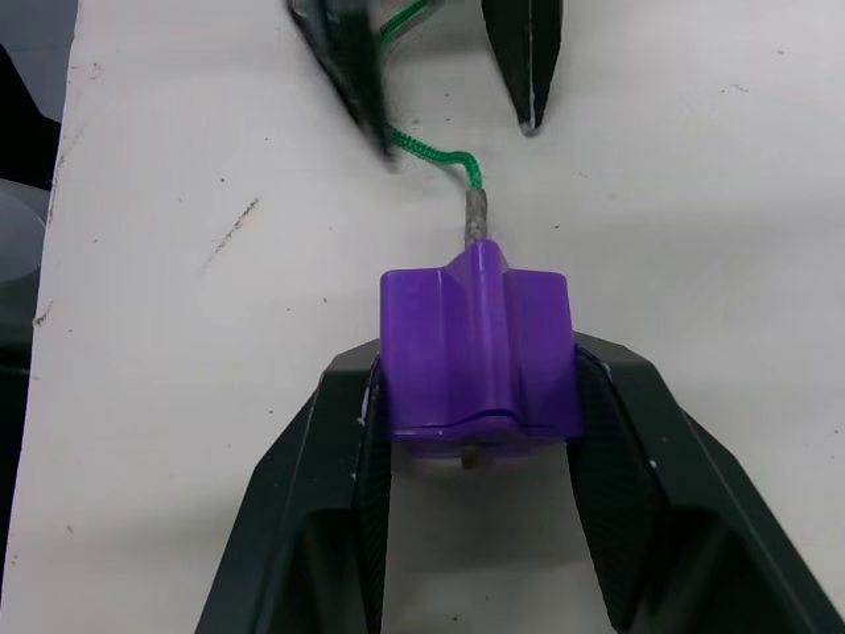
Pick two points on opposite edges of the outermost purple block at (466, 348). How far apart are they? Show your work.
Actual span: about 3.1 cm
Opposite edges: (382, 355), (573, 341)
Span in the image = sqrt((573 - 382)^2 + (355 - 341)^2) = 192 px
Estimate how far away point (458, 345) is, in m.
0.08
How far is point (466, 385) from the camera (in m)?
0.07
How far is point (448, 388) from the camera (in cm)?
7.7
